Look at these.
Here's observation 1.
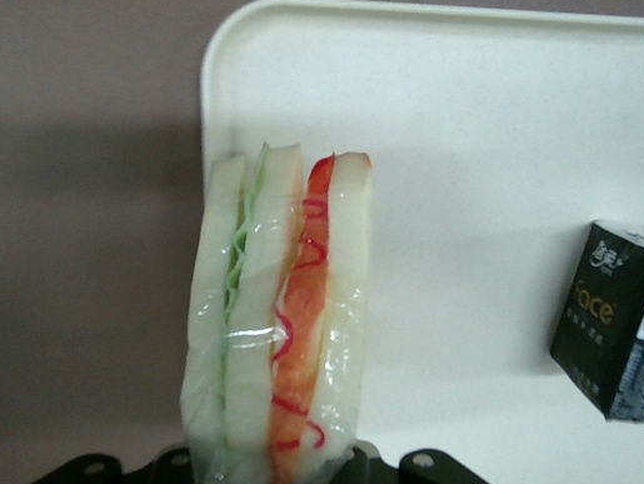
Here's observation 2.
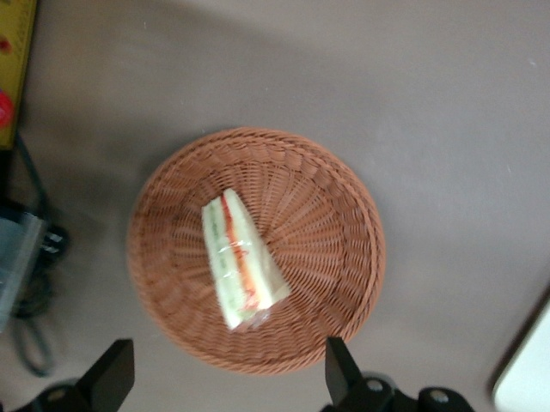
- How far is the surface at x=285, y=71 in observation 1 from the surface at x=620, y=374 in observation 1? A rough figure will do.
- 7 inches.
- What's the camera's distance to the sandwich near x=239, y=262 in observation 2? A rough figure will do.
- 13 inches.
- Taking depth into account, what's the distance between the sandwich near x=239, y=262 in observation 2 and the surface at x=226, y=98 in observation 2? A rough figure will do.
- 8 inches.
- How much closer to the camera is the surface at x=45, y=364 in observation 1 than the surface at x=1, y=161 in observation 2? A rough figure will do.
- 6 inches.
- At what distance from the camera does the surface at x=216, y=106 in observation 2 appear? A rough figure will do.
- 16 inches.
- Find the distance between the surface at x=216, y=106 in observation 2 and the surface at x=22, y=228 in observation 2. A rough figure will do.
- 10 inches.
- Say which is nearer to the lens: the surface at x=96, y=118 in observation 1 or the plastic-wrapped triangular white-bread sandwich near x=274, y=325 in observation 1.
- The plastic-wrapped triangular white-bread sandwich near x=274, y=325 in observation 1.
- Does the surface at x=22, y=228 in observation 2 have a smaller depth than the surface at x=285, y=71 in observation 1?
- No.
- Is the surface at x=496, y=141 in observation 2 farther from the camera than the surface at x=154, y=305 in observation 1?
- Yes.
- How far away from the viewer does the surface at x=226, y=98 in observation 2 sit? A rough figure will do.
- 16 inches.
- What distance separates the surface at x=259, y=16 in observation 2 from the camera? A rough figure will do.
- 15 inches.
